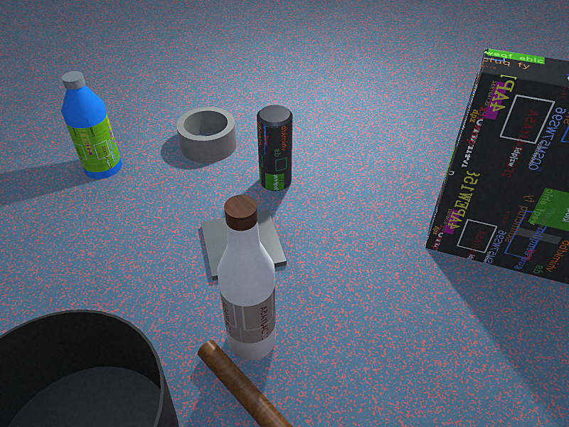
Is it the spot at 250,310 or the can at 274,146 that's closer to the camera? The spot at 250,310
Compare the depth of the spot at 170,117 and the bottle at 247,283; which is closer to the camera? The bottle at 247,283
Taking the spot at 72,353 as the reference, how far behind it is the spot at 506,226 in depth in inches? 3.5 inches
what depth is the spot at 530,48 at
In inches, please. 44.9 inches
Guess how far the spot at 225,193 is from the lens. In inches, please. 31.2 inches
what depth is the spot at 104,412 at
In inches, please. 21.2 inches
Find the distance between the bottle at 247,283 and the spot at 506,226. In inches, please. 14.3 inches
